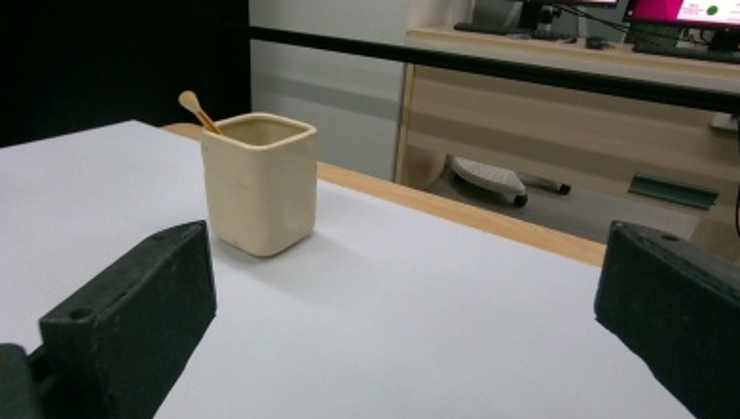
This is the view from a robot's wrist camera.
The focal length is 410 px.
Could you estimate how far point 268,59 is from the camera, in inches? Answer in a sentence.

From where the picture was taken, point 268,59 is about 69.8 inches away.

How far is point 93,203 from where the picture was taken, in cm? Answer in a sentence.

The distance from the camera to point 93,203 is 43.2 centimeters.

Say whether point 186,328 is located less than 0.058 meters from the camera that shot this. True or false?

False.

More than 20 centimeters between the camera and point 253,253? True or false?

True.

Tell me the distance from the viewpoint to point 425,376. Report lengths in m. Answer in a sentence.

The distance from the camera to point 425,376 is 0.266 meters.

